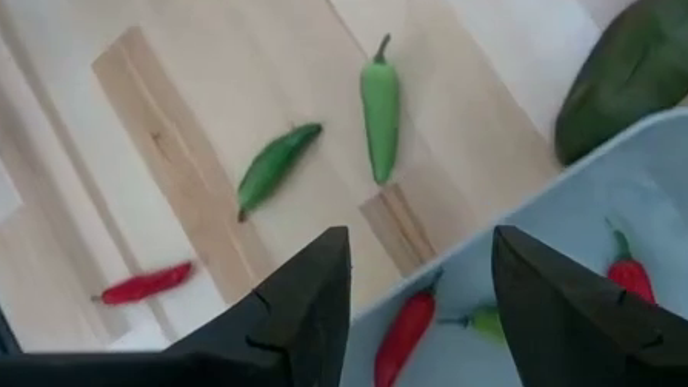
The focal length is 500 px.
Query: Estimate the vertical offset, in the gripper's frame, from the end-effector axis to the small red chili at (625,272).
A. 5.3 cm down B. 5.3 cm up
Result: A
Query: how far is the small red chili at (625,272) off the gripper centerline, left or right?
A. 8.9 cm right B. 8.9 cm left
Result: A
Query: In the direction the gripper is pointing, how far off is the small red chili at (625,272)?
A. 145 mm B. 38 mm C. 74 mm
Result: C
